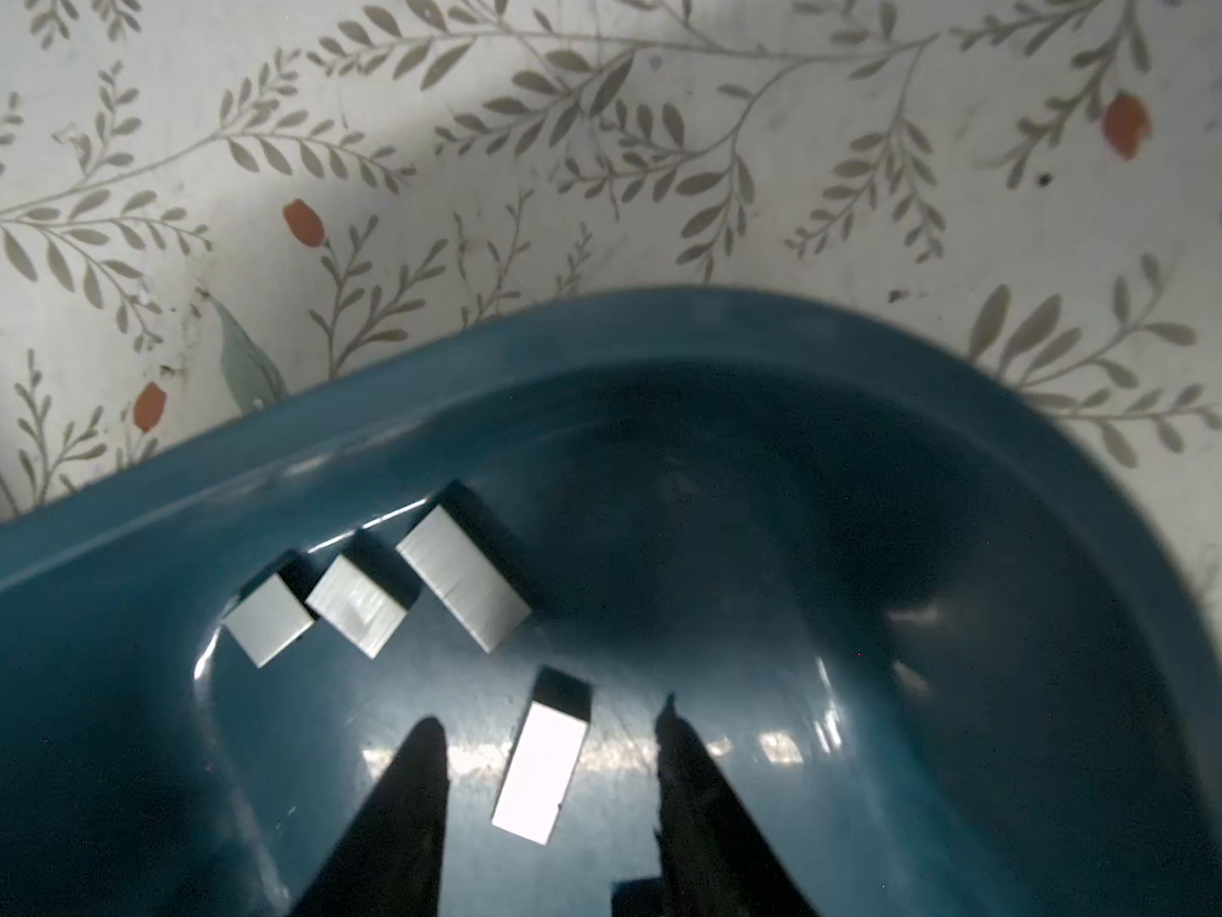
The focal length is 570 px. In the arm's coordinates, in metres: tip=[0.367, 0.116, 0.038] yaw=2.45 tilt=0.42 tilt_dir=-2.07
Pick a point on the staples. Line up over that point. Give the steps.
Staples: at (537, 762)
Going straight down, the gripper lands at: (556, 686)
Gap right in the image ≈ -0.003 m
Gap up in the image ≈ -0.014 m
Image right, in the arm's axes = (cos(yaw), sin(yaw)) = (cos(2.45), sin(2.45)) = (-0.770, 0.638)
Image up, in the arm's axes = (-sin(yaw), cos(yaw)) = (-0.638, -0.770)
Move = gap right · image right + gap up · image up = -0.003 · (-0.770, 0.638) + (-0.014) · (-0.638, -0.770) = (0.011, 0.009) m
Target = tip + move = (0.367, 0.116) + (0.011, 0.009) = (0.378, 0.125) m
Distance to move = √(0.011² + 0.009²) = 0.014 m
Already lined up (within 0.02 m)? 0.014 < 0.02, so yes
